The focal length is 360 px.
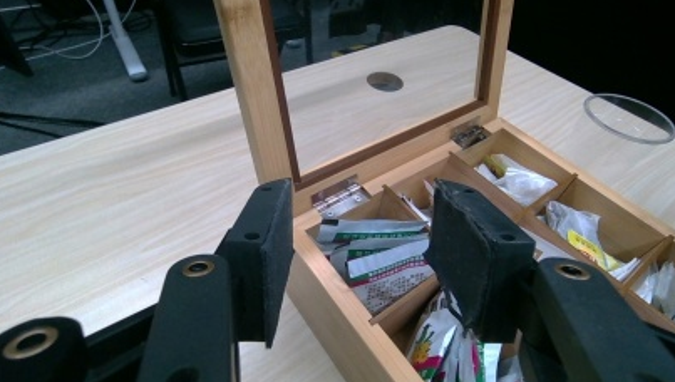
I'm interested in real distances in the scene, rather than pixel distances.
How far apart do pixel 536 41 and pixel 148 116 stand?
3.315ft

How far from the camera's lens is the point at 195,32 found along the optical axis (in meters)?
0.989

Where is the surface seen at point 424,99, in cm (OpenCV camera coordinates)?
(6.5, -6.9, 27.4)

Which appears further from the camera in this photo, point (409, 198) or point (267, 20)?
point (409, 198)

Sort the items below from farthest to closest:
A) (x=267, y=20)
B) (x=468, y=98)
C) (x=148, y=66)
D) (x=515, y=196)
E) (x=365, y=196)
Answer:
(x=148, y=66) > (x=468, y=98) > (x=515, y=196) > (x=365, y=196) > (x=267, y=20)

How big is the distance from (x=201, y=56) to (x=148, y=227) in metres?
0.860

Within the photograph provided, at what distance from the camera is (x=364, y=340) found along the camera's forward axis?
0.597 ft

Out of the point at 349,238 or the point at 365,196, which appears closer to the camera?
the point at 349,238

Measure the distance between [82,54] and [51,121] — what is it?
507mm

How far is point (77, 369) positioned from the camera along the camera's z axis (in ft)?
0.184

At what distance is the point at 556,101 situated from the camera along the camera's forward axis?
0.490 m

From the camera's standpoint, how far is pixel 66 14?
5.657ft

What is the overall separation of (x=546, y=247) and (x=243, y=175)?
0.260m

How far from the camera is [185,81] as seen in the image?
151.6 cm

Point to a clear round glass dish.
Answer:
(630, 118)

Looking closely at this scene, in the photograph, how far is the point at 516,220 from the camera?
0.247 m

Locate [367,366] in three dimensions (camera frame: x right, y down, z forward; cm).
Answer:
(1.6, 9.3, 19.2)

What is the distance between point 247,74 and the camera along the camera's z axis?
6.98 inches
